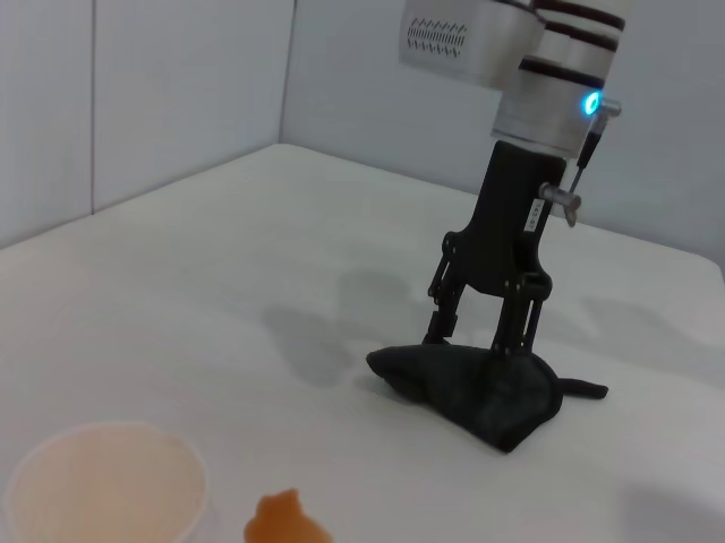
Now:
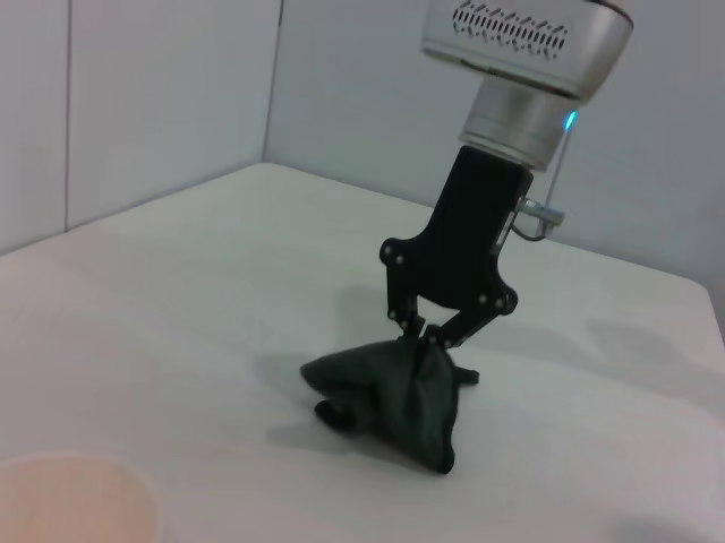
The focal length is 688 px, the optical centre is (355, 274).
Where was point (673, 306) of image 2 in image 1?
[682, 282]
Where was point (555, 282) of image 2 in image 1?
[567, 259]
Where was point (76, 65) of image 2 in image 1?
[101, 51]
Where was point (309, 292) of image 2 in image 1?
[328, 271]
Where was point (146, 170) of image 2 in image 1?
[168, 152]
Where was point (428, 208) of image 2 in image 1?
[442, 188]
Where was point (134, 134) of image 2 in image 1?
[156, 117]
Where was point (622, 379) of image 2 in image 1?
[631, 353]
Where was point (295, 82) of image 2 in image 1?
[309, 63]
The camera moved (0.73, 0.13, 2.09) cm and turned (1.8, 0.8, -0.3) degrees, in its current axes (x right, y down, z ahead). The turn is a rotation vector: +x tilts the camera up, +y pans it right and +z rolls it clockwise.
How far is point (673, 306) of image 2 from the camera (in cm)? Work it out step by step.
Same point in image 1: (682, 282)
Lens distortion: small
Corrected for the turn = (682, 282) rotated by (-1.8, -0.8, 0.3) degrees = (670, 305)
Parallax in x = 670 - 673 = -3 px, too small to triangulate
Estimated depth ~ 74.8 cm
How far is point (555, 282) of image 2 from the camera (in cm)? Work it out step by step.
Same point in image 1: (567, 259)
Lens distortion: small
Corrected for the turn = (567, 259) rotated by (-1.8, -0.8, 0.3) degrees = (557, 282)
Parallax in x = 557 - 555 = 2 px, too small to triangulate
Estimated depth ~ 74.7 cm
